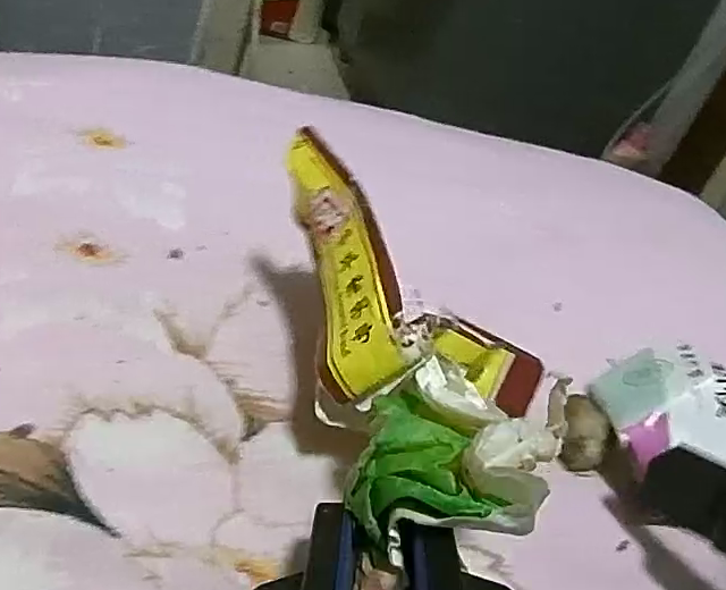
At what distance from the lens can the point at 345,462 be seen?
152 millimetres

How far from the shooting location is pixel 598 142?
4.047 ft

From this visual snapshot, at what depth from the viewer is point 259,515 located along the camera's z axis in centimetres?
13.3

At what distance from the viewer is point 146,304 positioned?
166mm

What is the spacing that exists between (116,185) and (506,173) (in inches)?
6.15

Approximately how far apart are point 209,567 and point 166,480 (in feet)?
0.071

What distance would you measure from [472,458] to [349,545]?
0.081 ft

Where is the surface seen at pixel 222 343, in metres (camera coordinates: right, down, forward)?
(-0.034, 0.012, 0.168)

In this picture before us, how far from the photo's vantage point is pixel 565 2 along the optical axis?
1018 millimetres

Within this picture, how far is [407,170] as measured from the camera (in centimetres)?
25.4

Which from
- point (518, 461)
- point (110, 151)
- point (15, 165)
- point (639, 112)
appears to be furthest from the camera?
point (639, 112)

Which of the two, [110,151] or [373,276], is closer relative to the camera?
[373,276]

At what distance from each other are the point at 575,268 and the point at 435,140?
0.082 metres

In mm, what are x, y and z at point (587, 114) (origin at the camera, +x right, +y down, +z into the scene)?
(401, -331, 1184)

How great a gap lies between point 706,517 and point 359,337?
89 mm

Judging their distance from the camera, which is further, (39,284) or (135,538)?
(39,284)

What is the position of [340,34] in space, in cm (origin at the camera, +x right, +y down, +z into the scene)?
(-5.0, -57.9, 147.3)

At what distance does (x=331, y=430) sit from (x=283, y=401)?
0.014 m

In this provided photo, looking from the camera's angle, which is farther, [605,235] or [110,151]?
[605,235]

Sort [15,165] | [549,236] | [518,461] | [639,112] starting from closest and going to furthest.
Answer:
[518,461] → [15,165] → [549,236] → [639,112]

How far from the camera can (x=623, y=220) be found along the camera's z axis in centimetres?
27.7

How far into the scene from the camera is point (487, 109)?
3.798ft

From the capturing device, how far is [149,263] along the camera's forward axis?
0.176 m
